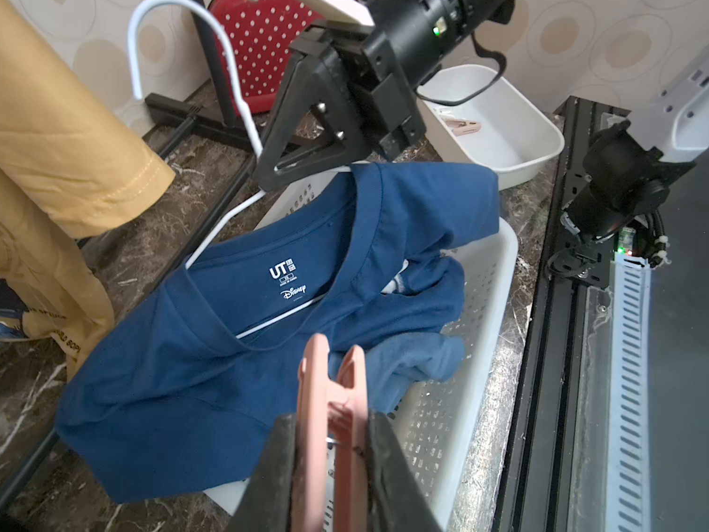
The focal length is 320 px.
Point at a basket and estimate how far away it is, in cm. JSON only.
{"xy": [476, 339], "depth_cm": 29.8}
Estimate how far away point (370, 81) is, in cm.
17.3
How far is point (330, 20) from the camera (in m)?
0.195
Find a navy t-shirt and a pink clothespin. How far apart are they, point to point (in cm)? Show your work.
Navy t-shirt: pixel (195, 372), depth ≈ 25.7 cm
Pink clothespin: pixel (329, 383), depth ≈ 9.8 cm
Offset in the image plane ≈ 12.3 cm
Depth offset = 25.7 − 9.8 = 15.9 cm
Total distance = √(offset in the image plane² + depth offset²) = √(12.3² + 15.9²) = 20.1 cm
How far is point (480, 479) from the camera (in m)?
0.325
